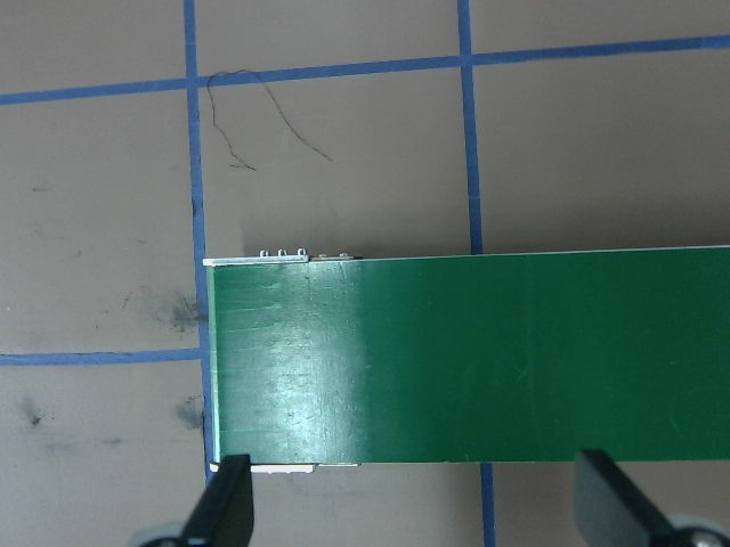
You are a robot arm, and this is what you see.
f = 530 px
Can you tell how far pixel (x=414, y=294) is from the camera? Give it in cm.
Approx. 38.9 cm
Can you tell how far pixel (x=115, y=82) is from the camera? Give it in cm.
Approx. 47.6 cm
Can you tell how far pixel (x=647, y=288) is from the camera? Give it in cm.
Approx. 37.7 cm
Can you tell how far pixel (x=660, y=319) is from the camera? Give it in cm.
Approx. 37.6 cm
Can you tell how far pixel (x=641, y=157) is from the camera? Give it in cm.
Approx. 44.3 cm
Can you tell how far pixel (x=19, y=258) is from the camera? Give it in cm.
Approx. 48.2 cm
I'd like to know the distance between pixel (x=19, y=258) and pixel (x=115, y=82). Give it in cm.
Approx. 18.3 cm
Tell me how far into the scene pixel (x=512, y=242) sits, measured from the camera. Give it in cm.
Approx. 45.0 cm
